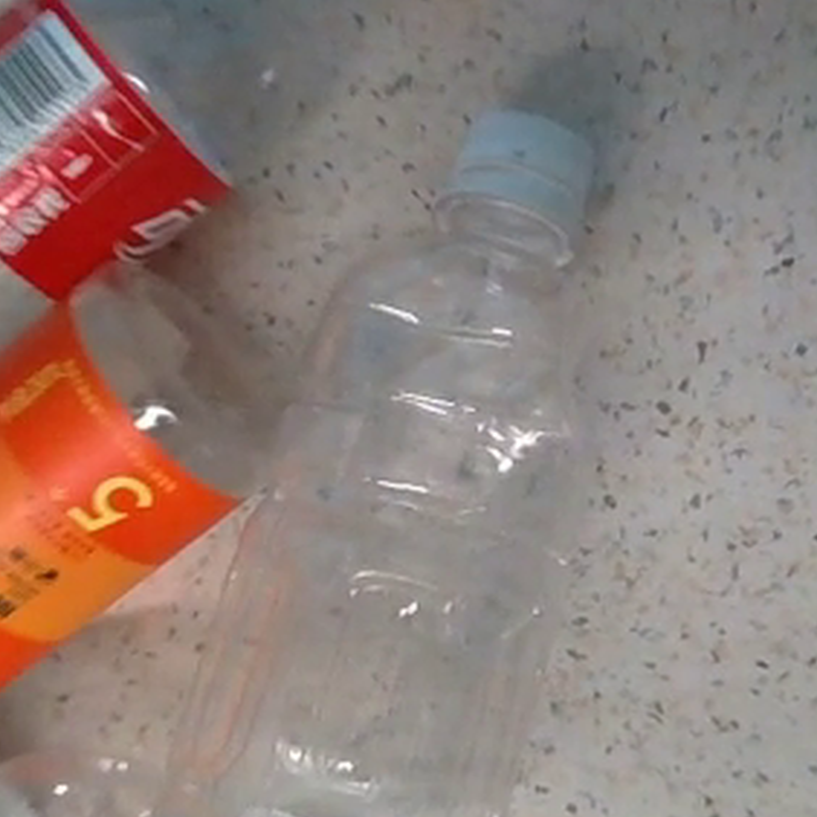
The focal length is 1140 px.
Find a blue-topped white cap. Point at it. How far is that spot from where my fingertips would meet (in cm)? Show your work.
Where the fingertips would meet: pixel (461, 800), depth ≈ 9.3 cm
Blue-topped white cap: pixel (528, 163), depth ≈ 23.8 cm
Forward = object depth - fingertip depth = 23.8 - 9.3 = 14.5 cm
Right of the fingertips ≈ 1.6 cm
Down from the fingertips ≈ -8.0 cm
Total distance = √(forward² + right² + down²) = √(14.5² + 1.6² + (-8.0)²) = 16.6 cm
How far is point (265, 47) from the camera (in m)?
0.289
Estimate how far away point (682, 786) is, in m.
0.246
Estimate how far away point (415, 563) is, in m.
0.242
